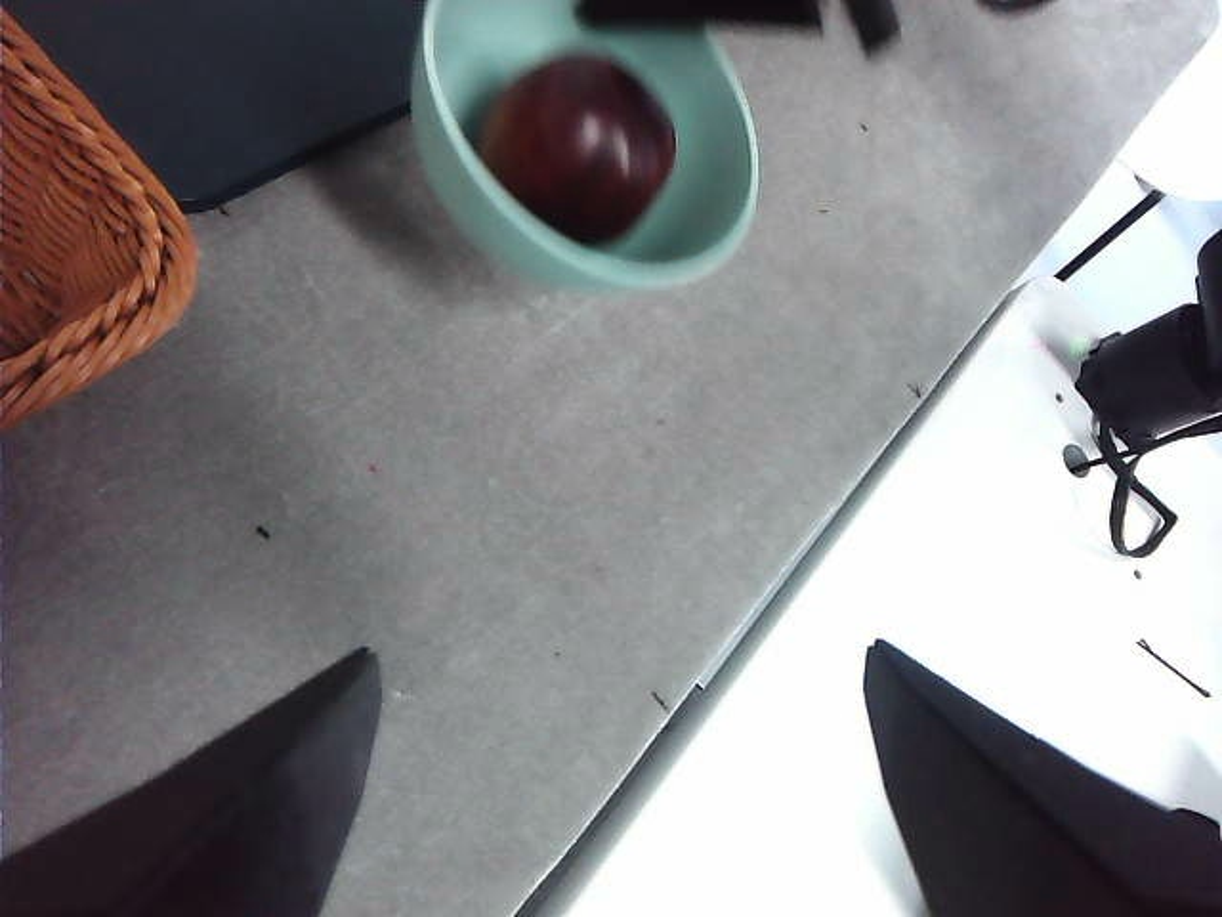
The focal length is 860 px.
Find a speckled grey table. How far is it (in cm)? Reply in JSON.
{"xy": [480, 497], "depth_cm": 33.3}
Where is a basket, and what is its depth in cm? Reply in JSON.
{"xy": [86, 251], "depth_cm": 26.1}
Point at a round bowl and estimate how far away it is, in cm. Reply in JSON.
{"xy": [711, 201], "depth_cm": 33.6}
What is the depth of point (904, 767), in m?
0.11
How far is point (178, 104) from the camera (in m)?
0.32
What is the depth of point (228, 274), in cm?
31.6
